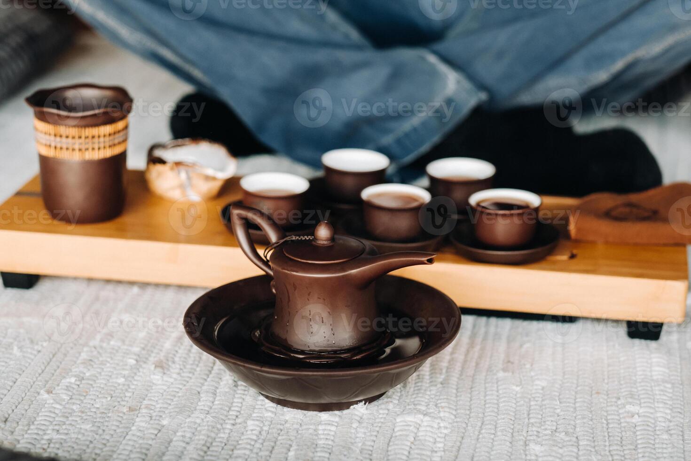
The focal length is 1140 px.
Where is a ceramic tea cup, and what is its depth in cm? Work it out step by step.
Location: (505, 216)
Endpoints: (471, 216), (537, 217)
Span in the image = sqrt((537 - 471)^2 + (217 - 216)^2) = 66 px
Real span ≈ 5.6 cm
Distance = focal length * real span / span in the image = 1140 * 5.6 / 66 = 96.7 cm
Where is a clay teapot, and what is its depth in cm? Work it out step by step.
Location: (320, 283)
Endpoints: (232, 226), (383, 322)
Span in the image = sqrt((383 - 232)^2 + (322 - 226)^2) = 179 px
Real span ≈ 12.7 cm
Distance = focal length * real span / span in the image = 1140 * 12.7 / 179 = 80.9 cm
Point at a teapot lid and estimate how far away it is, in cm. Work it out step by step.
Location: (324, 247)
Endpoints: (283, 249), (364, 245)
Span in the image = sqrt((364 - 283)^2 + (249 - 245)^2) = 81 px
Real span ≈ 5.7 cm
Distance = focal length * real span / span in the image = 1140 * 5.7 / 81 = 80.2 cm
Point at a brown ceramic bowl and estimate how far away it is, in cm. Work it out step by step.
Location: (316, 379)
Endpoints: (189, 338), (451, 342)
Span in the image = sqrt((451 - 189)^2 + (342 - 338)^2) = 262 px
Real span ≈ 19.2 cm
Distance = focal length * real span / span in the image = 1140 * 19.2 / 262 = 83.5 cm
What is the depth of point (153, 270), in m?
1.005
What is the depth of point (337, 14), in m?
1.294
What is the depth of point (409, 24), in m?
1.322
